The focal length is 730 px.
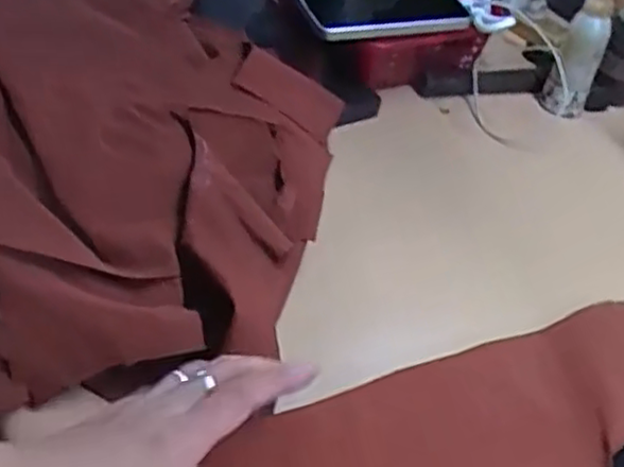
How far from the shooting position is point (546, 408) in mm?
449

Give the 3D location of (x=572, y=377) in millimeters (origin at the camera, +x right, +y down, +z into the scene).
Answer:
(168, 93, 471)

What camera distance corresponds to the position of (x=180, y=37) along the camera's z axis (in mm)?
680

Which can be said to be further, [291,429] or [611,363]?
[611,363]

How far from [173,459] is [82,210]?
211 millimetres

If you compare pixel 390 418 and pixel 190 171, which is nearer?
pixel 390 418

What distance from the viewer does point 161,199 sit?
1.684ft

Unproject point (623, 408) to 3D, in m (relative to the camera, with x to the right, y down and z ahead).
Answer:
(0.199, 0.112, 0.467)

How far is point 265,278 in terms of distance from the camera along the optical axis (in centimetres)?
49.1

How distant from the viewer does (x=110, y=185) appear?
519mm

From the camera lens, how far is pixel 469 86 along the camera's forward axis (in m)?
0.74

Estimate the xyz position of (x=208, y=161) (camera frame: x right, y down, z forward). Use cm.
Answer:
(-7.7, -5.4, 54.4)

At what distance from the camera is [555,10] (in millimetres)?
846

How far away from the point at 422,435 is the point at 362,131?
32.9 cm

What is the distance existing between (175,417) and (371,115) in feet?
1.36

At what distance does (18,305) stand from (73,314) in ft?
0.10

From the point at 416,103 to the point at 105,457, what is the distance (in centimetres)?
47.2

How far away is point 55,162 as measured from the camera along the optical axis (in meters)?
0.53

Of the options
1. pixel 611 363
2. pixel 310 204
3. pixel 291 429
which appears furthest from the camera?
pixel 310 204

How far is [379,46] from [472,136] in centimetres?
12.1

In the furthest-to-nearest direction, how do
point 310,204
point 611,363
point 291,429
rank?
point 310,204 → point 611,363 → point 291,429

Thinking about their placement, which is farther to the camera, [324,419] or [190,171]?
[190,171]

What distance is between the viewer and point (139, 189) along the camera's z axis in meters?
0.52
